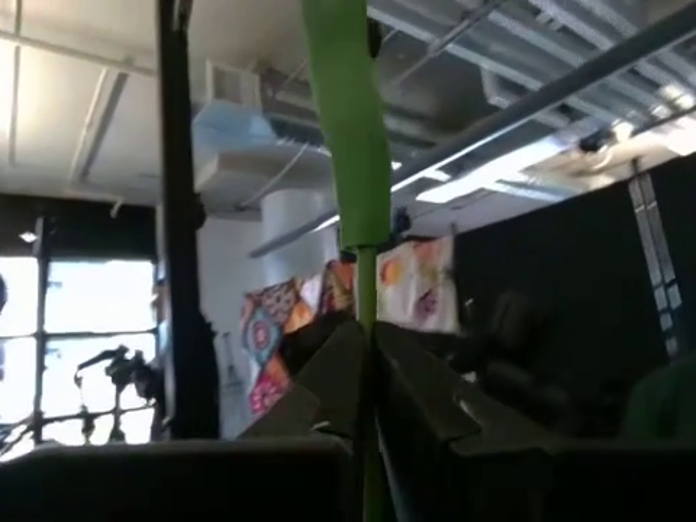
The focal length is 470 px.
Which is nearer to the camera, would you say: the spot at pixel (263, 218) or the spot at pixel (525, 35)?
the spot at pixel (525, 35)
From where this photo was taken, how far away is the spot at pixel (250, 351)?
3.5 metres
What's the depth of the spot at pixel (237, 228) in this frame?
4.8 metres
